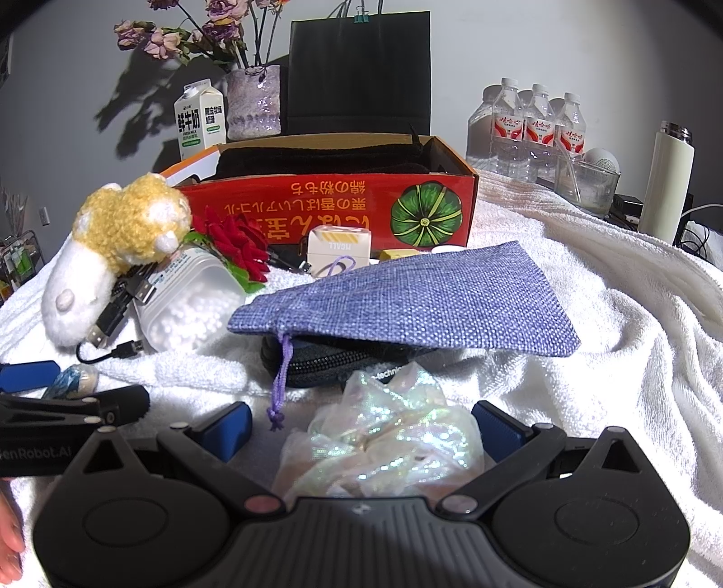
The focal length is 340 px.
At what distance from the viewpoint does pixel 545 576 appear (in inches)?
1.33

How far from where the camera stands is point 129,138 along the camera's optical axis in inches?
26.40

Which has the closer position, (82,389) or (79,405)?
(79,405)

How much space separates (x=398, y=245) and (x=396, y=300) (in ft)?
0.518

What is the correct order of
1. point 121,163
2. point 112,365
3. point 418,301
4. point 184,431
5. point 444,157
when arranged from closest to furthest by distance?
point 184,431 < point 418,301 < point 112,365 < point 444,157 < point 121,163

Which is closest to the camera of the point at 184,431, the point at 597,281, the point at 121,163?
the point at 184,431

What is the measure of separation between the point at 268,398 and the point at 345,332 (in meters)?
0.059

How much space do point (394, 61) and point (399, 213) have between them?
14.35 inches

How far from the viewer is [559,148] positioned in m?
0.470

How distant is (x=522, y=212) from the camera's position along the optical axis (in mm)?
329

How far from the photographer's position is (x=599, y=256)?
9.65 inches

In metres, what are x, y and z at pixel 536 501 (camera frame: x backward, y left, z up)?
(-0.052, -0.033, -0.033)

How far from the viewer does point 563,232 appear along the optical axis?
0.899ft

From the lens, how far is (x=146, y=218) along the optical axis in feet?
0.505

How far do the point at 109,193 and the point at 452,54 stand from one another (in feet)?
1.970

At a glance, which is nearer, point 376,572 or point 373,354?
point 376,572

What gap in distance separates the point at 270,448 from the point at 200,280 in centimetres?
10.4

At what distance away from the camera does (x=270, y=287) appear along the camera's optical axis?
217 millimetres

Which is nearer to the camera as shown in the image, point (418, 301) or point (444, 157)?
point (418, 301)

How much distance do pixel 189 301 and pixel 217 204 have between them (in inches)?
4.98

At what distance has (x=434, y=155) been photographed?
1.230 ft

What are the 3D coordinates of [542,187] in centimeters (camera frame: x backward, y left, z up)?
(-34.4, -21.8, 17.0)

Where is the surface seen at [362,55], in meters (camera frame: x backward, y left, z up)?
(-0.418, 0.002, 0.442)
